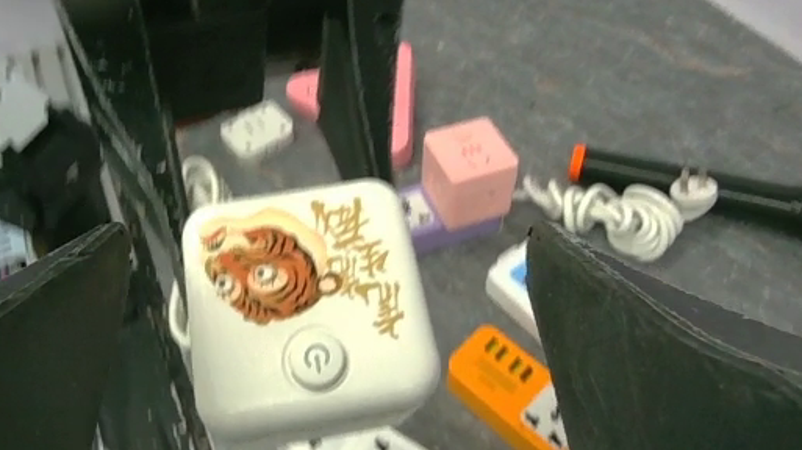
1. Should an alarm that triggers when the orange socket block located at x=499, y=378 is right of the gripper in the camera view stay silent? Answer in JSON.
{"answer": "no"}
2. Gripper yanks the orange socket block located at x=499, y=378 sideways, camera view: which way does it go, right or left? Answer in JSON.
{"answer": "left"}
